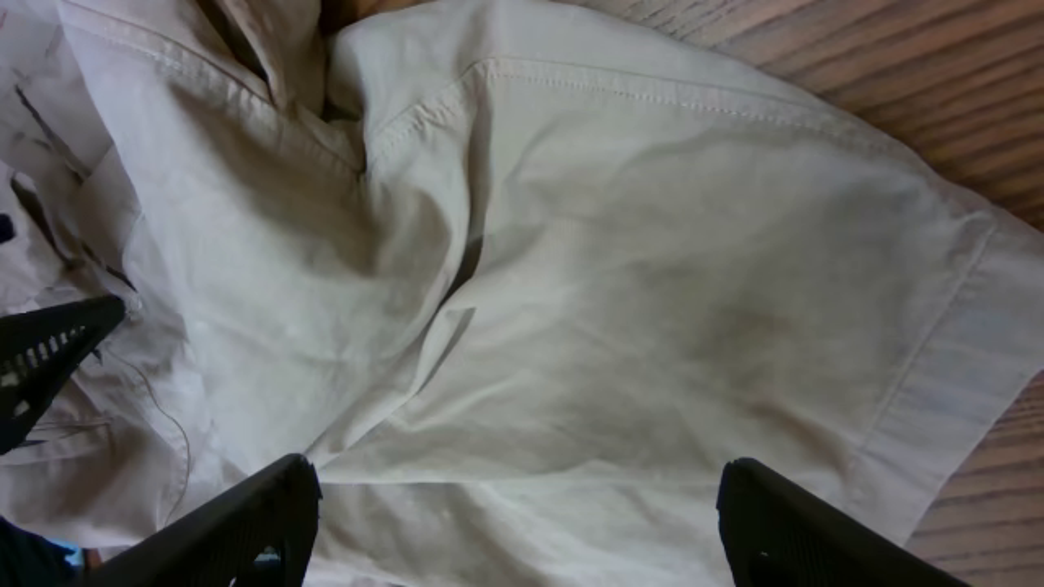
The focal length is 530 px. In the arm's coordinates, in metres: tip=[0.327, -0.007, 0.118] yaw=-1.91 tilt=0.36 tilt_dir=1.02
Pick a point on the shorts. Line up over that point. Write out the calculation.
Shorts: at (654, 326)
Going straight down, the gripper lands at: (612, 308)
Offset right in the picture ~ 0.013 m
Offset up in the picture ~ -0.005 m
Picture right, in the arm's axes = (cos(yaw), sin(yaw)) = (cos(-1.91), sin(-1.91)) = (-0.333, -0.943)
Picture up, in the arm's axes = (-sin(yaw), cos(yaw)) = (0.943, -0.333)
Move = offset right * picture right + offset up * picture up = 0.013 * (-0.333, -0.943) + (-0.005) * (0.943, -0.333) = (-0.009, -0.011) m
Goal = tip + move = (0.327, -0.007) + (-0.009, -0.011) = (0.318, -0.018) m
Distance to move = sqrt((-0.009)**2 + (-0.011)**2) = 0.014 m
Lined up to begin with (within 0.02 m)? 0.014 < 0.02, so yes
